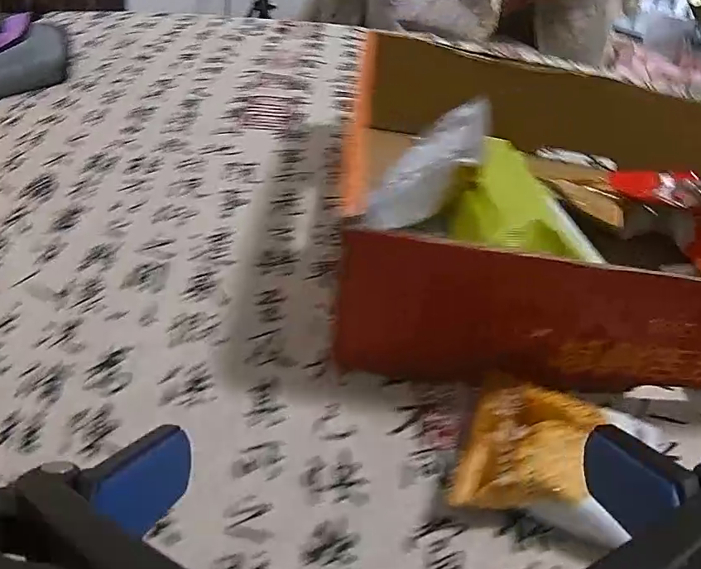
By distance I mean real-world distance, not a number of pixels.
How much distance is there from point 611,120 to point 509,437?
0.282m

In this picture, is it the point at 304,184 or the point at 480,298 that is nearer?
the point at 480,298

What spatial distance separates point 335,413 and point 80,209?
0.184 m

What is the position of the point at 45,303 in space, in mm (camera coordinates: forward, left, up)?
(254, 137, -9)

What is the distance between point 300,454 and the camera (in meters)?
0.214

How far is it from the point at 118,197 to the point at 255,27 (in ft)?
1.057

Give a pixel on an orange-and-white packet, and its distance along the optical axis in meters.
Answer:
[519, 456], 0.198 meters

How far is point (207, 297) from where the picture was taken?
271 mm

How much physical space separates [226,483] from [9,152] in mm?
274

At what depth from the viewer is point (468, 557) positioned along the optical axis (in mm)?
188

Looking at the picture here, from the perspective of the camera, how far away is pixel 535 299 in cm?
21.3

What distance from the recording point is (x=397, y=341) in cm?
23.2

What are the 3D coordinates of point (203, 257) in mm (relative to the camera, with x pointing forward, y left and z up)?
(292, 71, 13)

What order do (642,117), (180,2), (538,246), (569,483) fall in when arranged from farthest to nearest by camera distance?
(180,2) > (642,117) > (538,246) > (569,483)

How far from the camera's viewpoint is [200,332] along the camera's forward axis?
25.3 cm

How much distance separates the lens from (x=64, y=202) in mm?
314

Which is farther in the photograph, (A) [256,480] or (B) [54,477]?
(A) [256,480]

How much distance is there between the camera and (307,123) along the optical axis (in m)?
0.414
